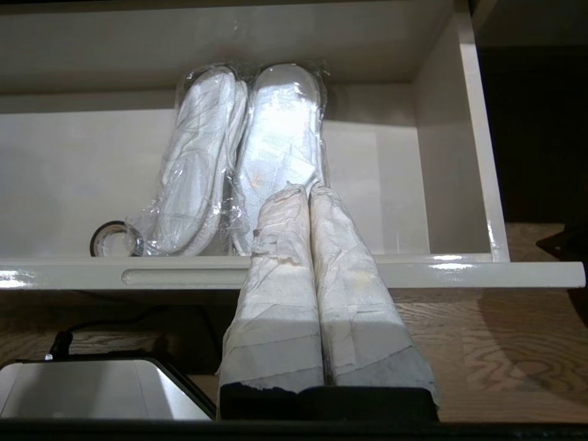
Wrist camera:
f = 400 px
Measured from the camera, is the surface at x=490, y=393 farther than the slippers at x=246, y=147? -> yes
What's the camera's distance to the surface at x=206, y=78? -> around 50.5 centimetres
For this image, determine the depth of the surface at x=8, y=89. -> around 55.4 centimetres
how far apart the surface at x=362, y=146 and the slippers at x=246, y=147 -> around 16.3 centimetres
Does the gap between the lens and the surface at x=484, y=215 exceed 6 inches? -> yes
